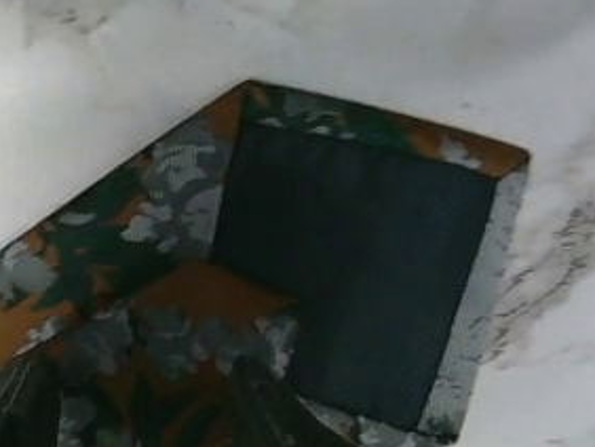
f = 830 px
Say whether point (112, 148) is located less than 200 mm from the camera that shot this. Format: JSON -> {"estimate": true}
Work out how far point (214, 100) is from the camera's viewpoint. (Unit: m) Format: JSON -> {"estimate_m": 0.155}
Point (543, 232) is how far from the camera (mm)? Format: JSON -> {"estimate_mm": 168}
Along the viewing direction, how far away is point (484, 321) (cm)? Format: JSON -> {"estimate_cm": 16.8}
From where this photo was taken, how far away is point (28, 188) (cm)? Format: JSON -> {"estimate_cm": 15.4}
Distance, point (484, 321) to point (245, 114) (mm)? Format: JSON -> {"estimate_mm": 62}
